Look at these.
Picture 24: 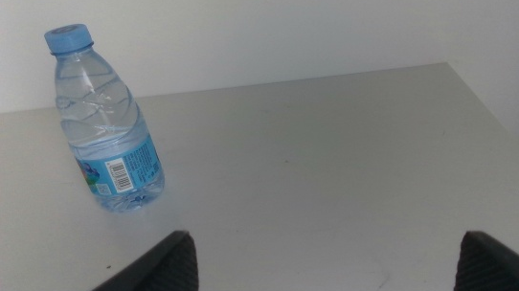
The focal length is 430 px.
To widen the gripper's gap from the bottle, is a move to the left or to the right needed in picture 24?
Right
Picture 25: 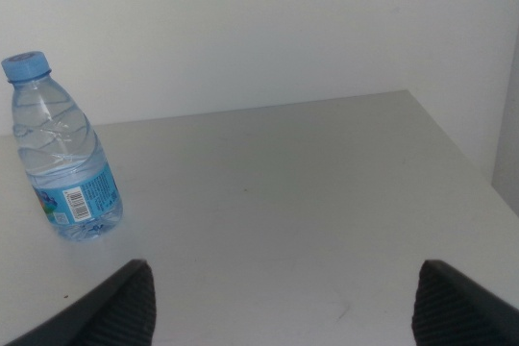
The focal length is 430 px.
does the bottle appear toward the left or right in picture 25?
Left
